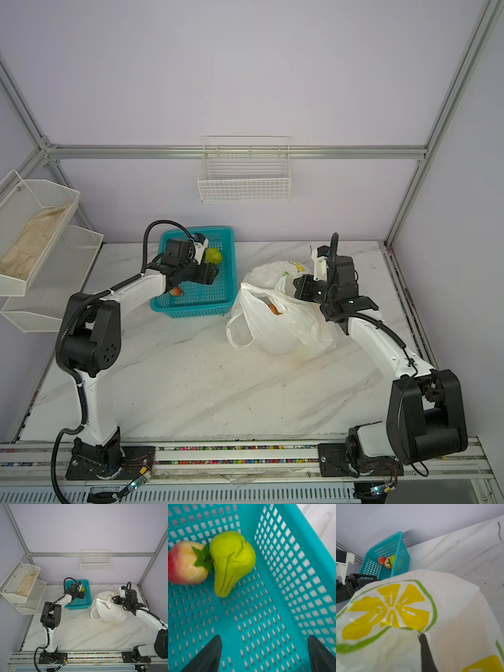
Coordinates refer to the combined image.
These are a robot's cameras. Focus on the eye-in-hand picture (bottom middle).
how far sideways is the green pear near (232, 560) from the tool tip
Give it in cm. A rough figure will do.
4 cm to the left
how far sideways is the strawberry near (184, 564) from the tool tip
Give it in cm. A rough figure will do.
10 cm to the left
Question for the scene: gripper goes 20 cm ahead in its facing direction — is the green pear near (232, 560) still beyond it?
No
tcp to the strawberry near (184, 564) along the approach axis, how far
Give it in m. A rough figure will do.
0.08 m
